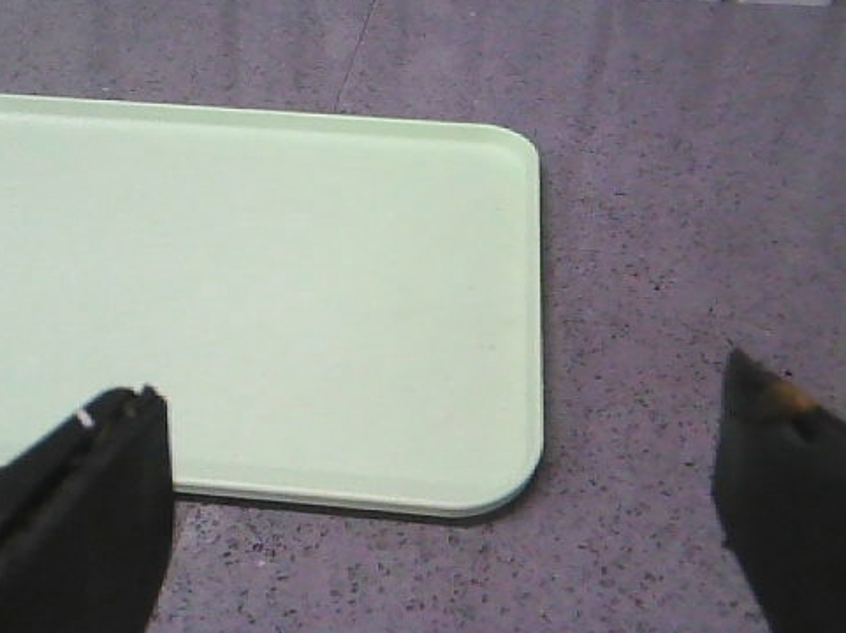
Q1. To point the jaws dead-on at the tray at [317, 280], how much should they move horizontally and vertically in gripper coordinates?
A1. You'd move 5.4 cm left and 10.8 cm down.

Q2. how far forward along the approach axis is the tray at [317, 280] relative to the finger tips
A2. About 27.8 cm along the axis.

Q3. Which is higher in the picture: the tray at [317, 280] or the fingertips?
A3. The tray at [317, 280] is higher in the picture.

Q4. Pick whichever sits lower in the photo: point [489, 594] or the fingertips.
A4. In the photo, point [489, 594] appears lower than the fingertips.

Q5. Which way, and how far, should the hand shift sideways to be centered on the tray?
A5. Around 5.4 cm left.

